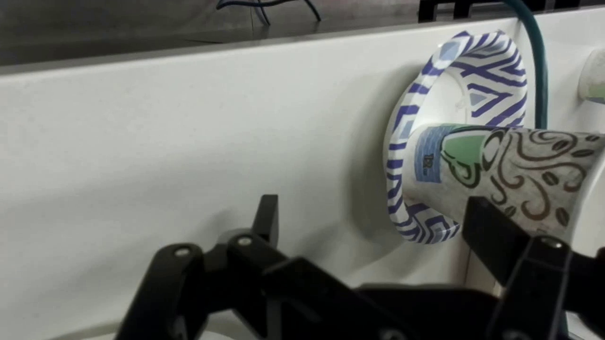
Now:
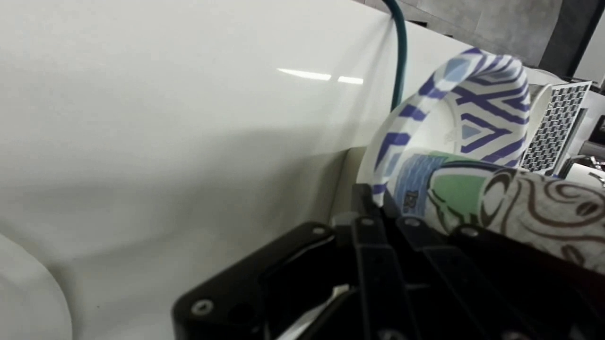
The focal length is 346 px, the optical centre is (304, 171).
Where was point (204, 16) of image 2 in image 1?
[342, 98]
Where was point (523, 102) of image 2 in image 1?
moved
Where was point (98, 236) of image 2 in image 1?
hidden
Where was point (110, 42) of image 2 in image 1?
[272, 152]
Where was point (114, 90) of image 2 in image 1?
[278, 190]
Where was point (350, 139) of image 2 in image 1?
hidden
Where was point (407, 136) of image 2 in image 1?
moved
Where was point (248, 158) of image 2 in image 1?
hidden
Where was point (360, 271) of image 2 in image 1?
on the gripper
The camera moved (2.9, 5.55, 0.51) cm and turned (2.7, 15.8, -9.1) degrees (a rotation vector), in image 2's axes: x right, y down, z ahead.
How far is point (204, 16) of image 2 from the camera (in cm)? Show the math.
Match in image 1: (342, 98)
Lens distortion: small
With the camera's turn undone = (342, 98) rotated by (-2.7, -15.8, 9.1) degrees = (256, 114)
Parallax in y = 114 - 16 = 98 px
Pixels from centre = 114 - 171 = -57 px
Depth = (focal length * move down - pixels from centre * move ahead) / parallax = (346 * 5.55 - (-57) * 0.51) / 98 = (1920.3 - (-29.07)) / 98 = 1949.37 / 98 = 19.9 cm
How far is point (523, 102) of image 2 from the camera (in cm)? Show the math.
Match in image 1: it moved, so can't triangulate
Estimated depth: about 20.2 cm
